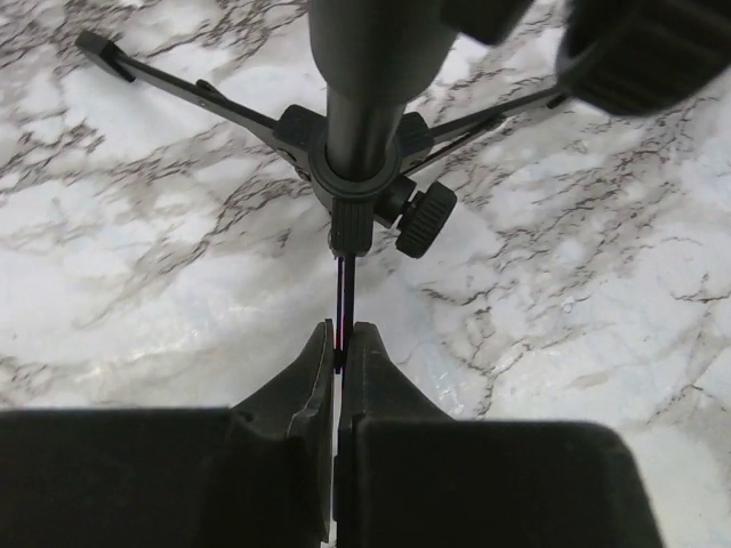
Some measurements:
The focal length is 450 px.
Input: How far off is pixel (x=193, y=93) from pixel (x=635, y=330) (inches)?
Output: Approx. 7.8 in.
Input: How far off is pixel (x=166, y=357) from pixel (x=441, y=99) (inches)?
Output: Approx. 5.9 in.
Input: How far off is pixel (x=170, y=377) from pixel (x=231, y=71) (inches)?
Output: Approx. 4.8 in.
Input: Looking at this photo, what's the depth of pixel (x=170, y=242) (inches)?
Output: Approx. 6.7 in.
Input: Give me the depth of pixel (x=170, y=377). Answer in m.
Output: Approx. 0.167 m.
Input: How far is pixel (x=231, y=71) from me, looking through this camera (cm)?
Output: Approx. 17.8 cm.
